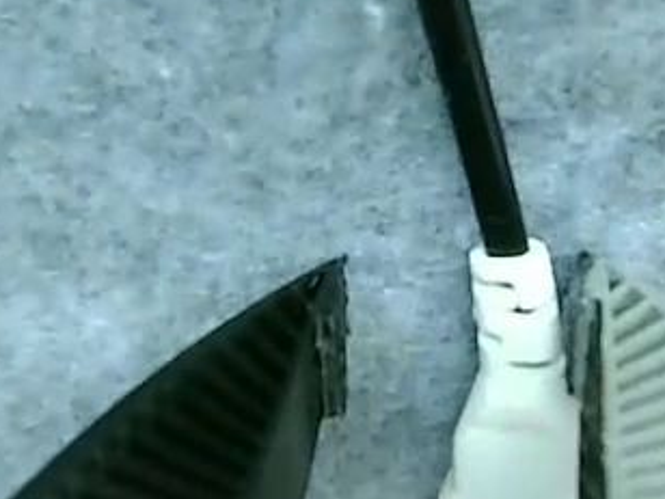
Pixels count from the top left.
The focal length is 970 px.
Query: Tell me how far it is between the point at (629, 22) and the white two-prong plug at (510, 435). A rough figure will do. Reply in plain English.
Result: That's roughly 0.06 m.
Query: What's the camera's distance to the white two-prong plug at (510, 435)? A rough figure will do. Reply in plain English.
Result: 0.13 m, roughly.
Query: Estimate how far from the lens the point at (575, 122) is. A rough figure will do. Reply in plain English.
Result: About 0.11 m from the camera.
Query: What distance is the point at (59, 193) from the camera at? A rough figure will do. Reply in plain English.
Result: 0.12 m, roughly.
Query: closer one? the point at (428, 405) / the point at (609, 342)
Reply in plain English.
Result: The point at (609, 342), I think.
